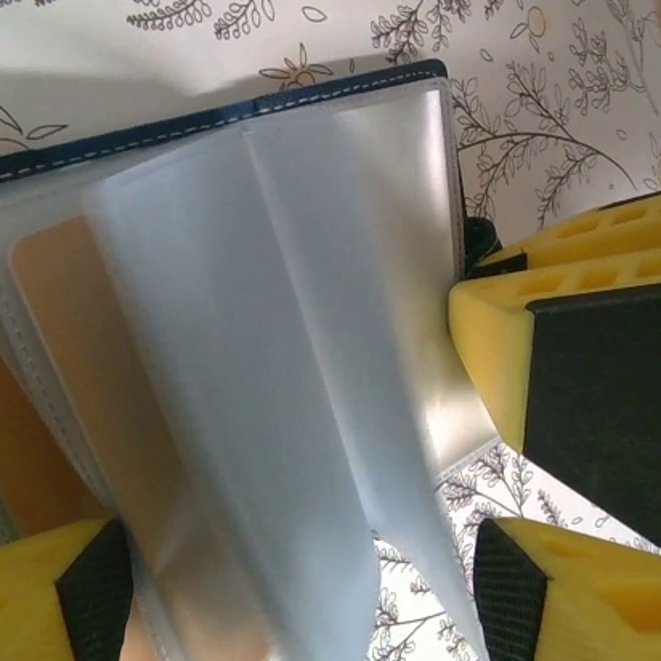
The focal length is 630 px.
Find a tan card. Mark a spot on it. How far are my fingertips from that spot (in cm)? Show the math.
Where the fingertips would meet: pixel (303, 547), depth ≈ 9.4 cm
Tan card: pixel (58, 270), depth ≈ 8.5 cm
Forward = object depth − fingertip depth = 8.5 − 9.4 = -0.9 cm
Right of the fingertips ≈ -3.4 cm
Down from the fingertips ≈ -4.1 cm
Distance = √(forward² + right² + down²) = √((-0.9)² + (-3.4)² + (-4.1)²) = 5.4 cm
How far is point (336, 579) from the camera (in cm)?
12.4
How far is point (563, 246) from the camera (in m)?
0.152
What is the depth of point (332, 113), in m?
0.130
